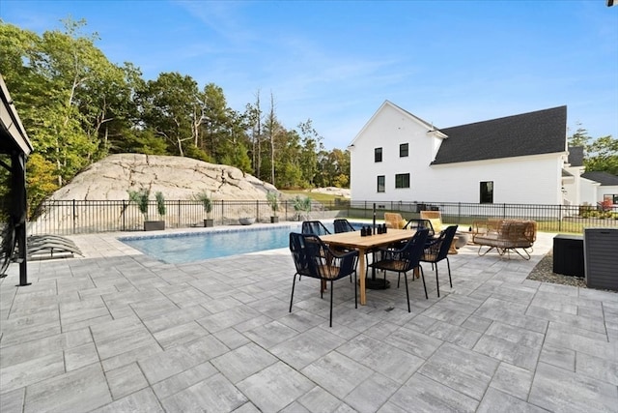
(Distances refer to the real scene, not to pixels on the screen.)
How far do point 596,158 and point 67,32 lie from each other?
2126 inches

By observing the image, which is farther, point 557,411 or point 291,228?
point 291,228

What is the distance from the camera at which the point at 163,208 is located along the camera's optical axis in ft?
37.6

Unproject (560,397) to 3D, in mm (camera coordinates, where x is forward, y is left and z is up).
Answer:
(1745, -1595, -1206)

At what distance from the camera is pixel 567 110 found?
15.6m

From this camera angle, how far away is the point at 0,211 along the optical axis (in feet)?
34.6

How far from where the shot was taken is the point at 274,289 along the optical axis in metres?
3.95

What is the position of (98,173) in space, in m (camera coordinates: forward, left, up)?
(14.92, 11.44, 1.78)

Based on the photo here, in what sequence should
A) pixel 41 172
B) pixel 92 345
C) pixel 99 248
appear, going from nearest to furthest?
1. pixel 92 345
2. pixel 99 248
3. pixel 41 172

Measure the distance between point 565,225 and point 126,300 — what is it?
52.3 ft

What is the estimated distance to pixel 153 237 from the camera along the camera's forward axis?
10016 mm

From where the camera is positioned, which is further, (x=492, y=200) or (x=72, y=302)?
(x=492, y=200)

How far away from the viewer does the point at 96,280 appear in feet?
14.5

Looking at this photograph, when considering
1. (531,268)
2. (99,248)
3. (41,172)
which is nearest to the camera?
(531,268)

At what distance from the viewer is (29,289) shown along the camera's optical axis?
155 inches

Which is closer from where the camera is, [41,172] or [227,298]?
[227,298]

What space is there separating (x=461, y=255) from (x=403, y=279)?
2.73 meters

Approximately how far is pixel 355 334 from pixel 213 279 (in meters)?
2.73

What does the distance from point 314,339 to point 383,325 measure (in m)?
0.77

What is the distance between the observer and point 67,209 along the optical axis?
1204 cm

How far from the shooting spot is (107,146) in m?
22.5

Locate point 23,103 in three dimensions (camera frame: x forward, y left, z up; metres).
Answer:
(15.95, 16.54, 5.99)

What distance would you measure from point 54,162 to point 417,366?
2208 cm
